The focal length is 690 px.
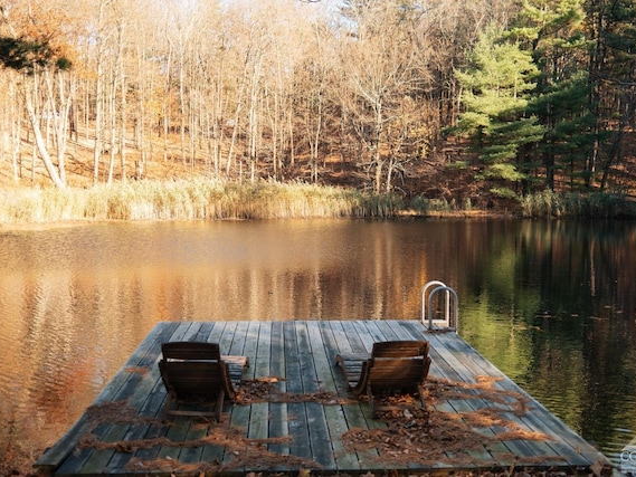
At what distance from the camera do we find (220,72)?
4806 cm

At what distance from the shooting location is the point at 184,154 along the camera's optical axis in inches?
1836

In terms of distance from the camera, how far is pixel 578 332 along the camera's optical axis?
11.8 m

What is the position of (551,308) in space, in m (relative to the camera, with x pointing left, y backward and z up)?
(-4.61, -13.73, -1.39)

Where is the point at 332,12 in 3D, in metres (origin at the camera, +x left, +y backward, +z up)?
(-0.99, -47.12, 15.40)

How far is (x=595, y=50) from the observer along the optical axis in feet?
125

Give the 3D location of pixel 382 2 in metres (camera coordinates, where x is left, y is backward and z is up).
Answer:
(-3.91, -41.74, 14.23)

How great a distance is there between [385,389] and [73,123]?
49254 mm

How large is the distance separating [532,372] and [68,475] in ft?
21.3

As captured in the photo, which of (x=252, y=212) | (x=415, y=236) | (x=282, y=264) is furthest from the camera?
(x=252, y=212)

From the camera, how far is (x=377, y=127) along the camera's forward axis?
3654 cm

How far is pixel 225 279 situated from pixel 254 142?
25.8 metres

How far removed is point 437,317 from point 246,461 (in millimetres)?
8554

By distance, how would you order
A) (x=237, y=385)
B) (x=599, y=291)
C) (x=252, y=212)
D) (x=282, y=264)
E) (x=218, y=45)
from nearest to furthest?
(x=237, y=385), (x=599, y=291), (x=282, y=264), (x=252, y=212), (x=218, y=45)

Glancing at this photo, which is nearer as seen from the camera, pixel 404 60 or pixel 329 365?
pixel 329 365

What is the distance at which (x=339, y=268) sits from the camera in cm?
1808

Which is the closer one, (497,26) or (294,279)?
(294,279)

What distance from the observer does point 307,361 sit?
807 cm

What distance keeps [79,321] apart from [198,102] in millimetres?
41959

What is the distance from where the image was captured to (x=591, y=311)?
13.6 metres

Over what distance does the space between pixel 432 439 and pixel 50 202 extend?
2485cm

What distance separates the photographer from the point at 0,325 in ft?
38.2

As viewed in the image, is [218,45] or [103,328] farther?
[218,45]
